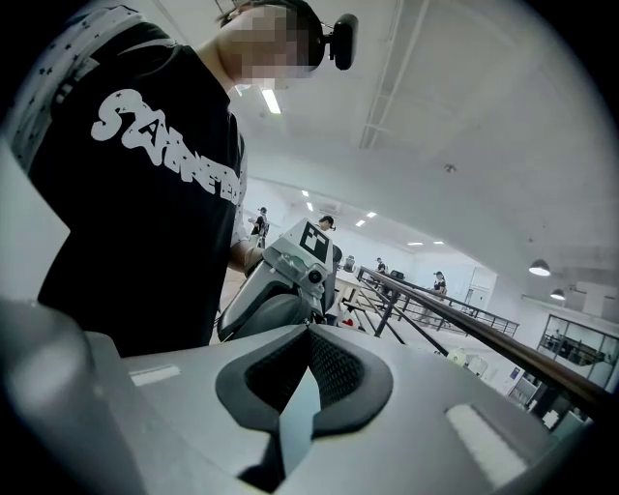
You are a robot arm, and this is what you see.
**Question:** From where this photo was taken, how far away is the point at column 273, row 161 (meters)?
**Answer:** The point at column 273, row 161 sits about 3.33 metres away.

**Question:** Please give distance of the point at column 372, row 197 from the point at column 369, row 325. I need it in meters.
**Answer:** It comes to 2.60 metres.

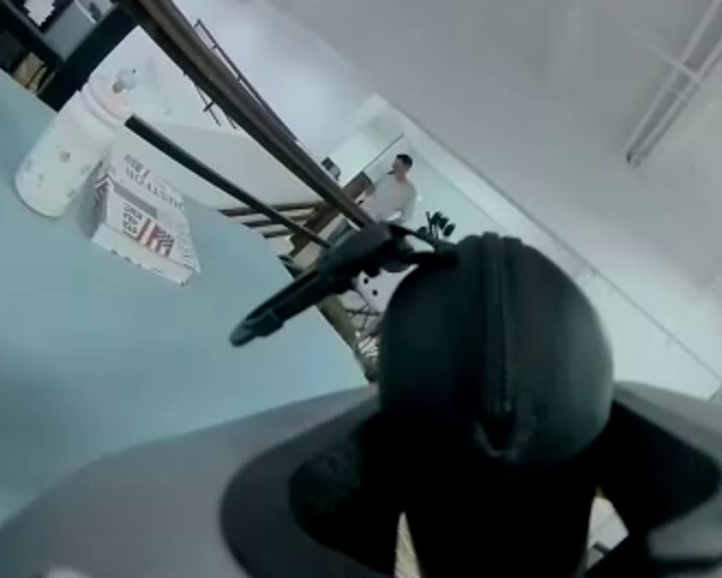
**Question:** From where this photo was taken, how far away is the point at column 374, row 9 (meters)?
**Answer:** The point at column 374, row 9 sits about 3.94 metres away.

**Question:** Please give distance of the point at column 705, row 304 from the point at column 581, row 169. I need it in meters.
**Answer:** It comes to 2.08 metres.

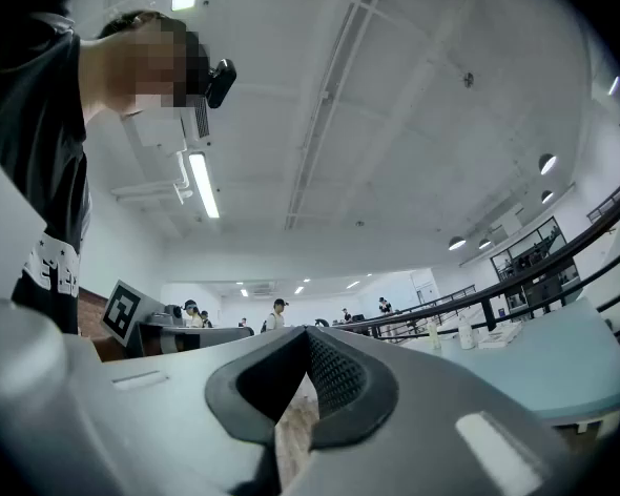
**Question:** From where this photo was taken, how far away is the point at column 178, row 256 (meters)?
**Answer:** The point at column 178, row 256 sits about 3.28 metres away.

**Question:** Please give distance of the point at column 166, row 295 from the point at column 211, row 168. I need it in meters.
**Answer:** It comes to 3.26 metres.

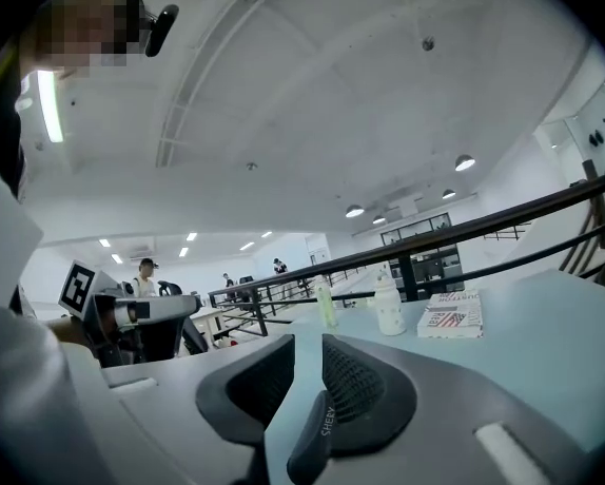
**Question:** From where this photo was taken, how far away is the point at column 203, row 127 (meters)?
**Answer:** The point at column 203, row 127 sits about 2.18 metres away.

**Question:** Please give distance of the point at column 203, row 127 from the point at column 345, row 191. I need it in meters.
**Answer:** It comes to 4.59 metres.

